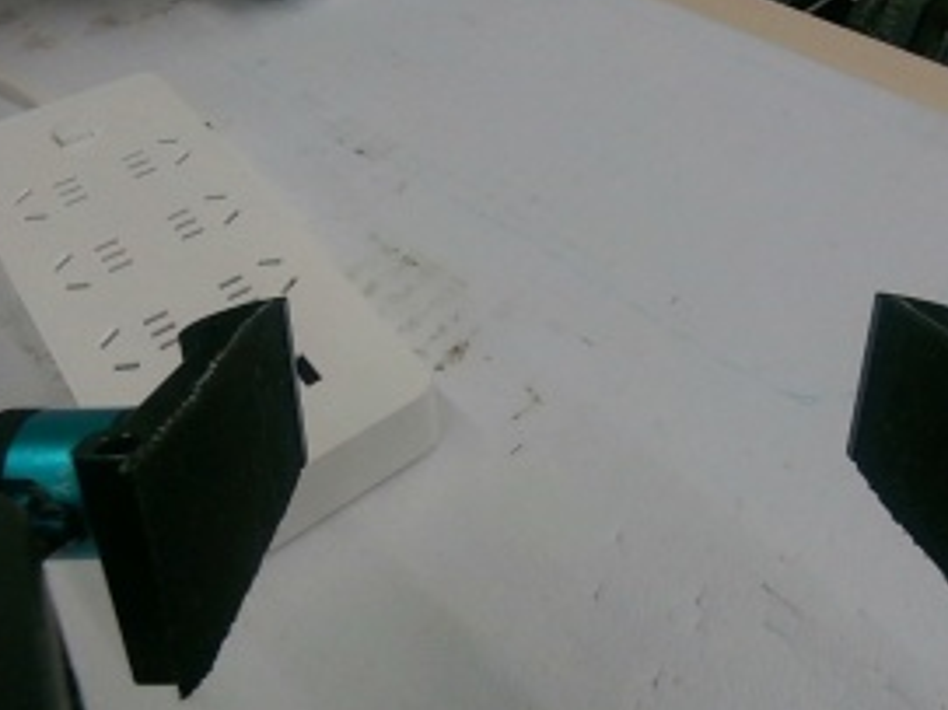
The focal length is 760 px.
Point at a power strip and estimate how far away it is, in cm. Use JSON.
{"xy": [145, 236], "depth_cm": 25.7}
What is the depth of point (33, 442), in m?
0.081
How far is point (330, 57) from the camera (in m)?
0.384
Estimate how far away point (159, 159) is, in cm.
28.3
